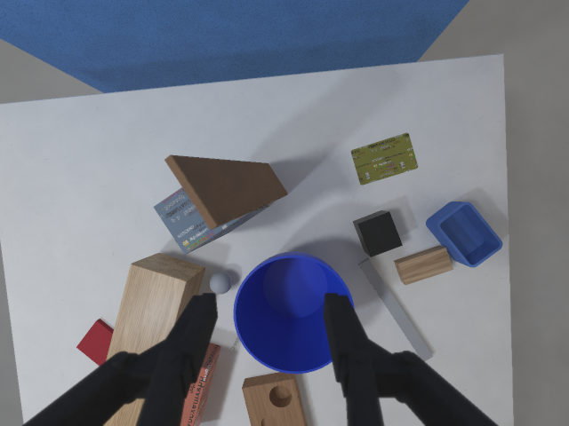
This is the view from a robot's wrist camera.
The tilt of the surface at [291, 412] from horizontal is 0 deg.
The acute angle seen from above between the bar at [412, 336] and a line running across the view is 56 deg.
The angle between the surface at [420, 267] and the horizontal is 0 deg.
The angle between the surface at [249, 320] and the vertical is 9 deg.
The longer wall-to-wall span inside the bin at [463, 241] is 7 cm.
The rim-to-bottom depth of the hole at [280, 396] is 2 cm.
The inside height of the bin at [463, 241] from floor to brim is 3 cm.
